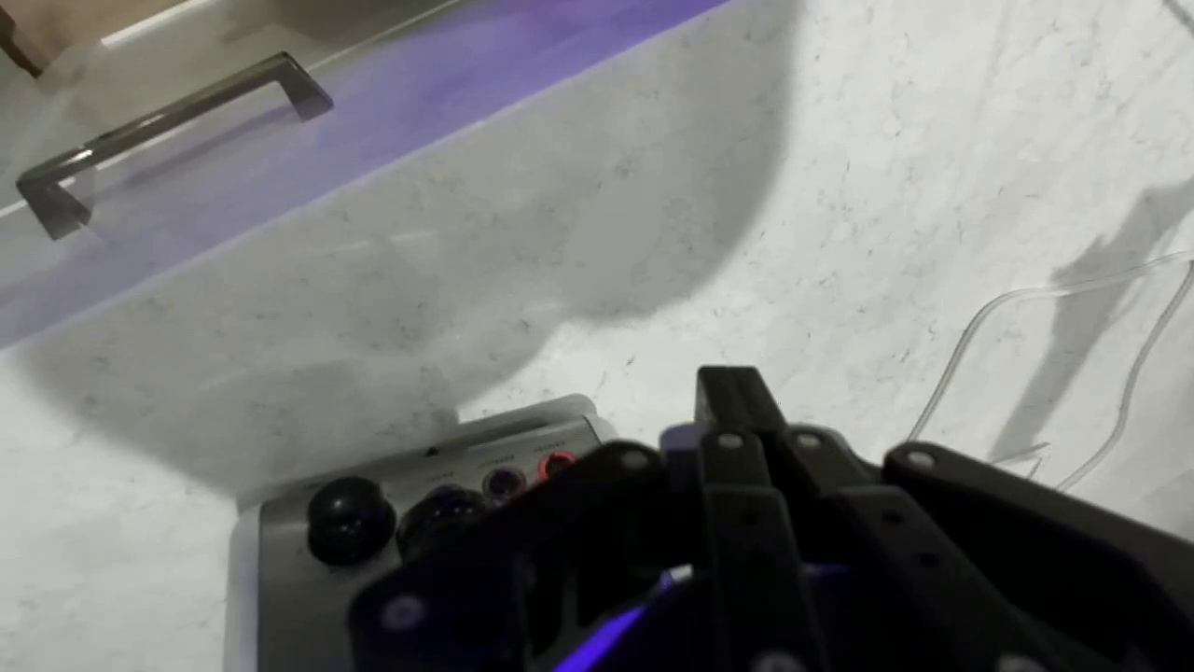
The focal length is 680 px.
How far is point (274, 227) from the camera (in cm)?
22.1
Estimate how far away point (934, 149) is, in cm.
31.5
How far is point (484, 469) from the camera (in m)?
0.26
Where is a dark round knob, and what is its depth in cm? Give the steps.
Pixel: (350, 511)
Edge pixels: (349, 477), (353, 563)
Size in pixels = √((353 − 349)² + (563 − 477)²) = 86 px
True size ≈ 2.9 cm
Distance = focal length × true size ÷ size in pixels = 680 × 2.9 ÷ 86 = 22.9 cm
